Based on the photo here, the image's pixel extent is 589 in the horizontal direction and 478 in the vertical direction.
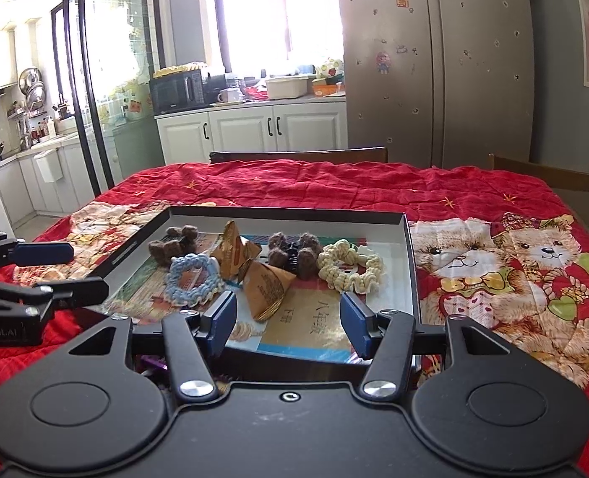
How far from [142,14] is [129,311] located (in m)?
2.499

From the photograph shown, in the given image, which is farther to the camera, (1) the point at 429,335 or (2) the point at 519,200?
(2) the point at 519,200

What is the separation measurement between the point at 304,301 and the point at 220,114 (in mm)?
1818

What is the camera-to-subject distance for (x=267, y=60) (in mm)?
2012

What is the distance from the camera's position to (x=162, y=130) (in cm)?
199.1

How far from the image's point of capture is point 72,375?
0.051 meters

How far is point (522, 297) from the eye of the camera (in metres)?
0.248

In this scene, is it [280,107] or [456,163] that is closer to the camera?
[456,163]

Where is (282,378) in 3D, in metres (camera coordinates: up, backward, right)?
(-0.095, -0.198, -0.008)

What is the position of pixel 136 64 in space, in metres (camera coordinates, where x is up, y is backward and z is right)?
(1.282, -1.836, -1.176)

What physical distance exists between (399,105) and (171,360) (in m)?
1.395

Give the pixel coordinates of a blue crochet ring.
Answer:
(193, 279)

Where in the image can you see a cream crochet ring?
[350, 270]

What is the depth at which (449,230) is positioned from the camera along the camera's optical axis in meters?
0.364

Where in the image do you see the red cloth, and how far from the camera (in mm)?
(334, 187), 520 mm

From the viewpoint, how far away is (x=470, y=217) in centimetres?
38.4

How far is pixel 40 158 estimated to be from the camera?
211.1 centimetres

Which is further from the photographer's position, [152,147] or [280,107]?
[152,147]

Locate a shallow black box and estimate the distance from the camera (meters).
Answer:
(287, 212), 0.380 meters

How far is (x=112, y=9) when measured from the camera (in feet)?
4.959
